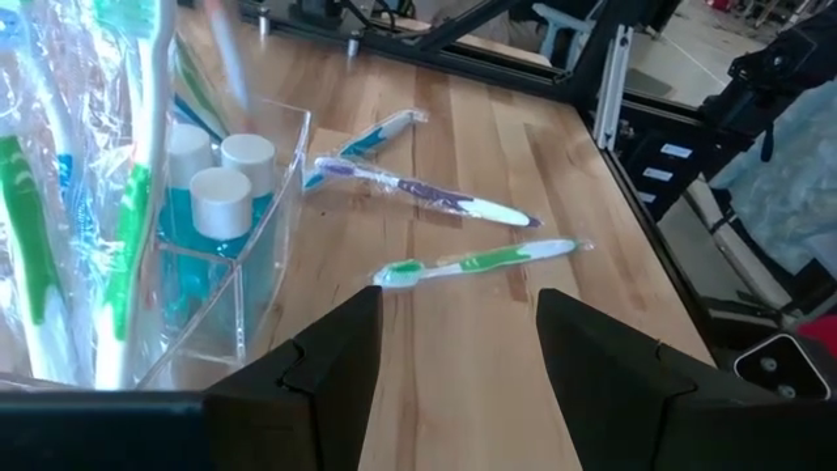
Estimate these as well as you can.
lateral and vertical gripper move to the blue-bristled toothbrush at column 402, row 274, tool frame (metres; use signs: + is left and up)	[0.023, -0.056]
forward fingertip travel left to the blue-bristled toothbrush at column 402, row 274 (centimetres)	14.6
